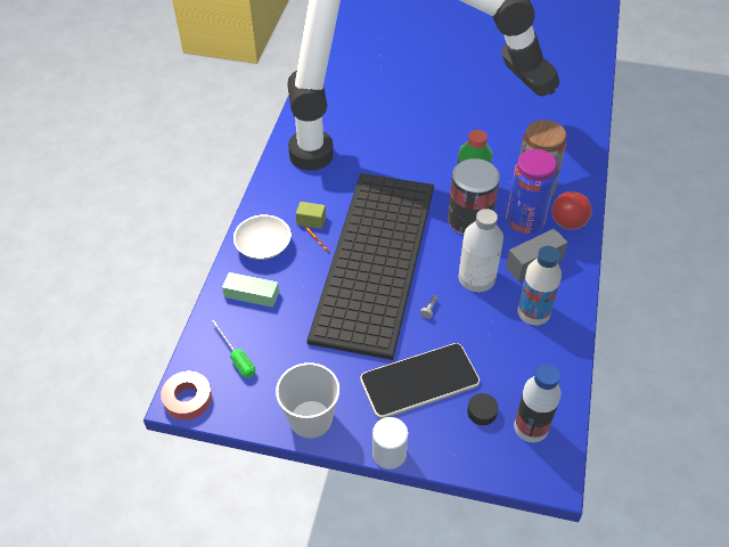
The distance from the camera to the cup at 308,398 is 1.2 metres.
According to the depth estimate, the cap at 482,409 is 1.2 metres from the camera.
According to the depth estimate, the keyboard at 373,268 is 1.3 metres from the camera.
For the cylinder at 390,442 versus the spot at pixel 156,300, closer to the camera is the cylinder at 390,442.
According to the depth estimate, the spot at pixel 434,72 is 1.6 metres from the camera.
